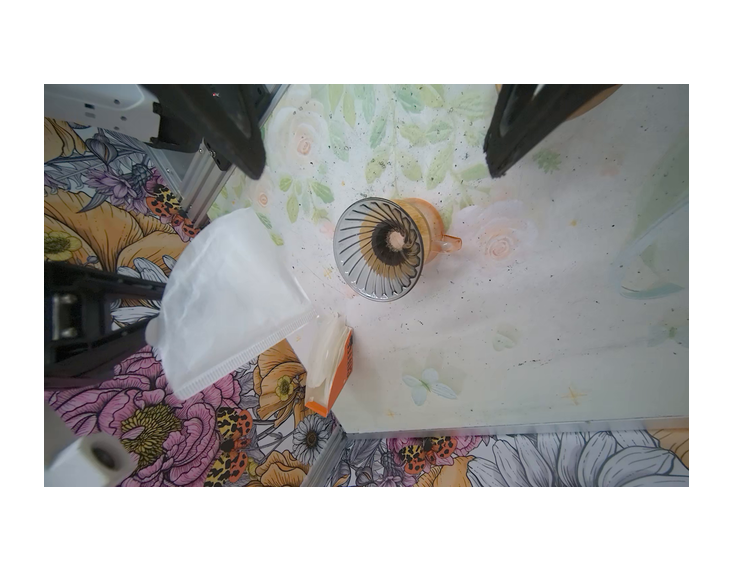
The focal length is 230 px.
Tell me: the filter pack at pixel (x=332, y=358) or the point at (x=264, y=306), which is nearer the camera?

the point at (x=264, y=306)

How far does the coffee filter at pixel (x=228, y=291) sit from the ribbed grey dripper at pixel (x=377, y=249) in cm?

approx. 18.9 centimeters

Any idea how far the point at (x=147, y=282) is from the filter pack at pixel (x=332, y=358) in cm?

approx. 34.2 centimeters

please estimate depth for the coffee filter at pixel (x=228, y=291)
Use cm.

approx. 18.3 centimeters

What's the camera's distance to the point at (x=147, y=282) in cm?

approx. 16.5 centimeters

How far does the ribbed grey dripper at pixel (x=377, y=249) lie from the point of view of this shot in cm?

approx. 31.5 centimeters

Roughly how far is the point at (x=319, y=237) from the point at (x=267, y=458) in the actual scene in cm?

approx. 54.0 centimeters

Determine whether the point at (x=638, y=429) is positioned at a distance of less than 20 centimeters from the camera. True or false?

false

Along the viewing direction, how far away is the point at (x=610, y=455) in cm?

approx. 36.6 centimeters

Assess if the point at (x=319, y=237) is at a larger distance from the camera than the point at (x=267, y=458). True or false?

false

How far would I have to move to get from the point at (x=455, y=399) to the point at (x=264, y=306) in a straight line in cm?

approx. 43.9 centimeters

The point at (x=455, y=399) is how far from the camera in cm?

approx. 48.0 centimeters

